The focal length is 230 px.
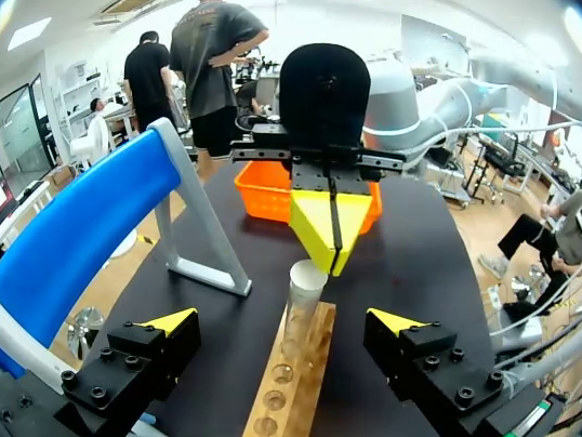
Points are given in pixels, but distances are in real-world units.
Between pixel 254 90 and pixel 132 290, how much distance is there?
7.794 ft

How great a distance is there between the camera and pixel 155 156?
0.199 metres

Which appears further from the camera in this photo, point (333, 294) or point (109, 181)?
point (333, 294)

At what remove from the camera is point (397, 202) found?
0.561 meters

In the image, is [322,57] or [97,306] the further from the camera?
[97,306]

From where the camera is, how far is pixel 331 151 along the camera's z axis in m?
0.162

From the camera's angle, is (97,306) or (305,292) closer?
(305,292)

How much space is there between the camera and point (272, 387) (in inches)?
7.02

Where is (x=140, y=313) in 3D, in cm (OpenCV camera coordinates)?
(-25.6, 15.9, 30.5)

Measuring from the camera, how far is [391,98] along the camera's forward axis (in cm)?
22.4

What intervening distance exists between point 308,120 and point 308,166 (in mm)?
41

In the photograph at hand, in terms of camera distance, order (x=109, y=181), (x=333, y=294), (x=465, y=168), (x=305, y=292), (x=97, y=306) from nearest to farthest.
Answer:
(x=305, y=292) < (x=109, y=181) < (x=333, y=294) < (x=97, y=306) < (x=465, y=168)

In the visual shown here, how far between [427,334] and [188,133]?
2715 millimetres

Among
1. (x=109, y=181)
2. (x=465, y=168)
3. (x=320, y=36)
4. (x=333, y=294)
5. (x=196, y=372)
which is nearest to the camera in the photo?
(x=109, y=181)

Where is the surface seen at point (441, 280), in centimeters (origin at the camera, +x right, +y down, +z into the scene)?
(30.1, 11.9, 37.3)

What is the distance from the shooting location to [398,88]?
0.212m

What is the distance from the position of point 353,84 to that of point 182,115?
2.929m

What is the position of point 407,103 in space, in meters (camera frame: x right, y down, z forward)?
(0.141, -0.139, 0.226)

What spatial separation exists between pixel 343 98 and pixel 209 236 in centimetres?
23.1

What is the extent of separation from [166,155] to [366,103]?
0.655 ft

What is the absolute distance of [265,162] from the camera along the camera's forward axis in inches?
21.50

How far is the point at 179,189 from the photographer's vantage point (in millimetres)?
242

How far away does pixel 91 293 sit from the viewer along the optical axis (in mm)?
1063
